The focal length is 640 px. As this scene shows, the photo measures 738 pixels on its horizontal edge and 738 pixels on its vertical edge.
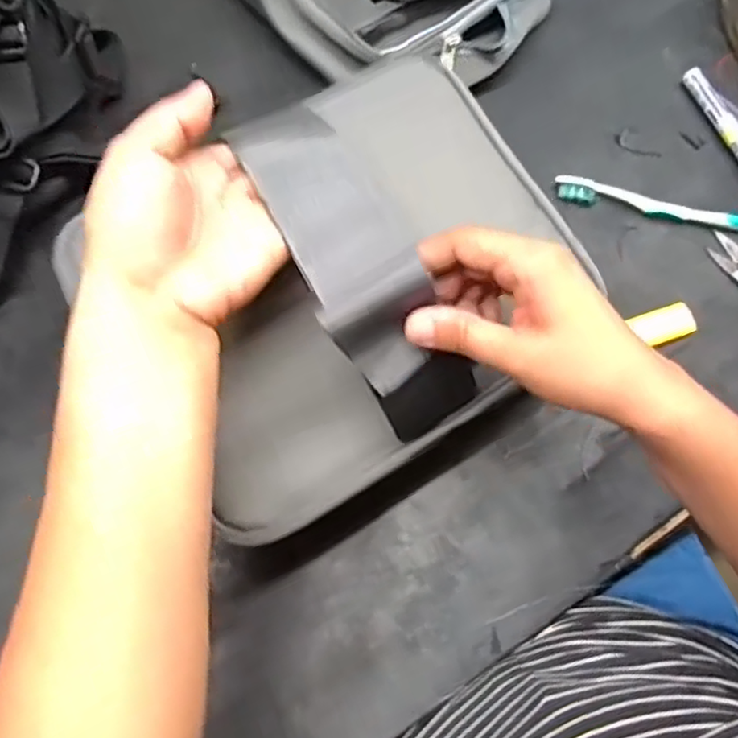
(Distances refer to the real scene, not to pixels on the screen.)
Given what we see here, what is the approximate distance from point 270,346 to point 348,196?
0.295 feet

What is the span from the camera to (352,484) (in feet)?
1.131

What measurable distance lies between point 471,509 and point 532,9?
0.399 m

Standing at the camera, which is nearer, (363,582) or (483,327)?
(483,327)

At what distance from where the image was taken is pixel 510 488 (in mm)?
414

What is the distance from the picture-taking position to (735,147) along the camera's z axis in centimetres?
48.0

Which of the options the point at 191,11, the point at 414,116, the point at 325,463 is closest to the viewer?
the point at 325,463

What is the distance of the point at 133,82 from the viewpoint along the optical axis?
537 mm

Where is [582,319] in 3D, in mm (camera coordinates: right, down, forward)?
(93, -21, 266)

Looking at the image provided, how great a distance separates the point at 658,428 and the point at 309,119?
0.235 metres

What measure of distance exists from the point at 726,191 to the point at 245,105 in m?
0.395

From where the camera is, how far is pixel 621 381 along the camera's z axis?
26.6 cm

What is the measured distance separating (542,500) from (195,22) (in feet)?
1.602

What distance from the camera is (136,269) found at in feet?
0.837

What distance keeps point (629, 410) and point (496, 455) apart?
16.0cm

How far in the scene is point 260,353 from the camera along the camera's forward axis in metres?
0.348

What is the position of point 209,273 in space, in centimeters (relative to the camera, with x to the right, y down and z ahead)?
(-6.6, -4.1, 27.8)

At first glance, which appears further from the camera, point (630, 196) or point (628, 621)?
point (630, 196)

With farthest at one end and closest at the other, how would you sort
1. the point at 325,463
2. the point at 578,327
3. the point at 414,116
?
the point at 414,116 → the point at 325,463 → the point at 578,327

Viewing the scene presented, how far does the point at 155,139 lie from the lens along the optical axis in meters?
0.276

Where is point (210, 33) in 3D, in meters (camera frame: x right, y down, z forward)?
(-0.132, -0.287, 0.557)

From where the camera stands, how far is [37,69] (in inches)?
17.22

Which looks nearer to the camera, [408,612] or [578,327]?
[578,327]
